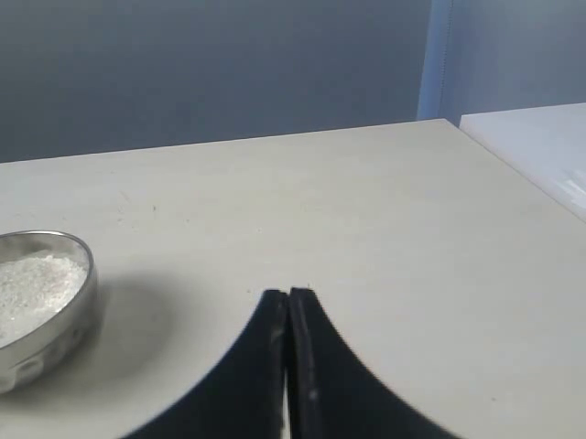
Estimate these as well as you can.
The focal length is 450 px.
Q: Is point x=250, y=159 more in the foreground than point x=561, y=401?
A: No.
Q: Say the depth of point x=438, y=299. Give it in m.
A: 0.377 metres.
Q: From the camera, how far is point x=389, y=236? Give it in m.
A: 0.454 metres.
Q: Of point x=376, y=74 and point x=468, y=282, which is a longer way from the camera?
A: Point x=376, y=74.
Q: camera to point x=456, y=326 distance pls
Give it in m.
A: 0.352 metres.
